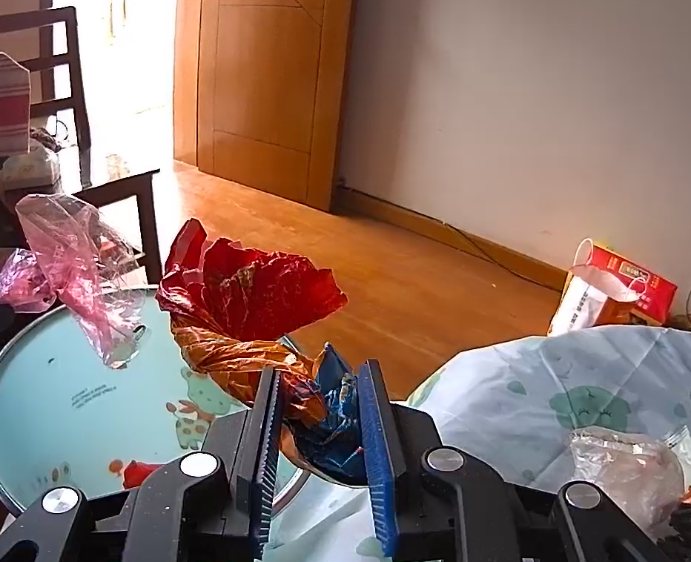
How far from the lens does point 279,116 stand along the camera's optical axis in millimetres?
1832

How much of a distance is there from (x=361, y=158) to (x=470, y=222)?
20.68 inches

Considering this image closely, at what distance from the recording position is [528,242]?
1.641 metres

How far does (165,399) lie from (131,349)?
8.39 inches

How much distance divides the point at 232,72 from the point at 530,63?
1.260 m

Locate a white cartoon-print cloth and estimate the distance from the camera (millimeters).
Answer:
[506,393], 269 millimeters

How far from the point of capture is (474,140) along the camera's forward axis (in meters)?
1.589

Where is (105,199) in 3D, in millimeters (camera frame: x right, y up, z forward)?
(-536, 180, 914)

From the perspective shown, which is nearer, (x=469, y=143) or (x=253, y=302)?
(x=253, y=302)

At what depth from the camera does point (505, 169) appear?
61.99 inches

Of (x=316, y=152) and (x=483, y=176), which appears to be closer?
(x=483, y=176)

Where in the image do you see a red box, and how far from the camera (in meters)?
(634, 279), 1.239 meters

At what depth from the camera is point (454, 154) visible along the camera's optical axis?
1.657 meters

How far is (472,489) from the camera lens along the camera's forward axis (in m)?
0.070

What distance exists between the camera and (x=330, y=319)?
1336 mm

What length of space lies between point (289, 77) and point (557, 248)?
1.249 meters

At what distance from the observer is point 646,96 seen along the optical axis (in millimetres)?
1186

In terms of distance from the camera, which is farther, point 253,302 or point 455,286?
point 455,286

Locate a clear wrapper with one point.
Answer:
(625, 467)

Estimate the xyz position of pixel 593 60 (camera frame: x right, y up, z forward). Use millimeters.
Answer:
(843, 719, 1235)
